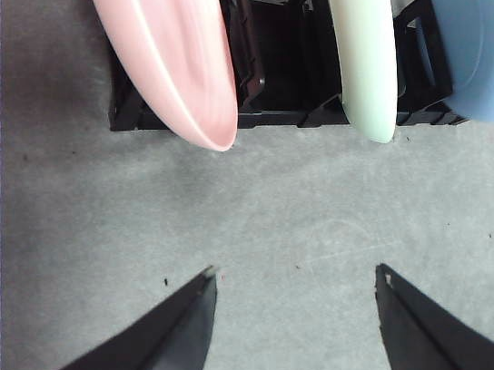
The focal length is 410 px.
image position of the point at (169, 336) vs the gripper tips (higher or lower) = lower
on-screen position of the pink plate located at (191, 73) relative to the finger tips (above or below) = above
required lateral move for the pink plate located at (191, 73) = left
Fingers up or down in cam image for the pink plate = up
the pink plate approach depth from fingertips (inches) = 7.5
